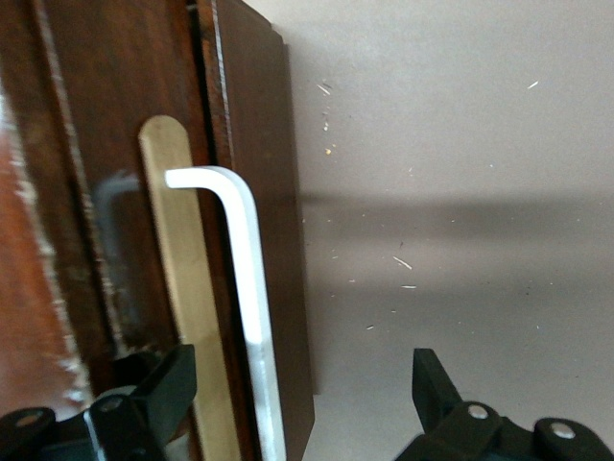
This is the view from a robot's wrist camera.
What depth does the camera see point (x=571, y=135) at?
0.248 meters
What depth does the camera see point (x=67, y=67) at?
0.107 meters
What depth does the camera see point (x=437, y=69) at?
0.257 meters
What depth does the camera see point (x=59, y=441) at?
0.102 meters
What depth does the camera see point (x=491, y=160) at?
0.264 meters
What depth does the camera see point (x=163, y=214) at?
0.142 meters
